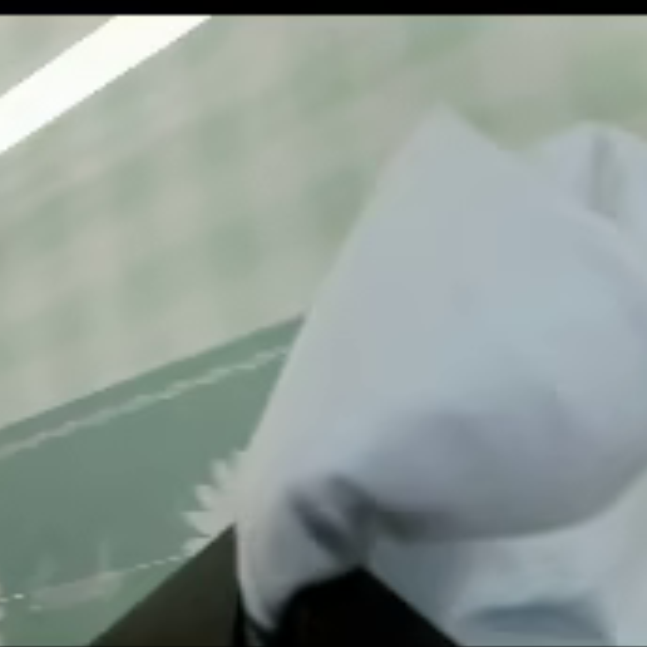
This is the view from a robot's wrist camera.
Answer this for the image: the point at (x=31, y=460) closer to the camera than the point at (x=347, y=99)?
no
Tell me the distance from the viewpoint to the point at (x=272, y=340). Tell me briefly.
Seen from the camera, the point at (x=272, y=340) lies at a depth of 54.8 cm.
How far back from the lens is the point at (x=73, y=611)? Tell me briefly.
The camera is separated from the point at (x=73, y=611) by 61.9 cm.
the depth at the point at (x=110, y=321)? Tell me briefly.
The estimated depth of the point at (x=110, y=321) from the camera is 61.4 cm.
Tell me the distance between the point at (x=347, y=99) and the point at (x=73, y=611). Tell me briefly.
The point at (x=347, y=99) and the point at (x=73, y=611) are 41.1 cm apart.
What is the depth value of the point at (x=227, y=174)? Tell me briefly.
The range from the camera to the point at (x=227, y=174) is 57.2 cm.
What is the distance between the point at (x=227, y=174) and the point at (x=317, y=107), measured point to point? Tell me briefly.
The distance from the point at (x=227, y=174) to the point at (x=317, y=107) is 7.5 cm.
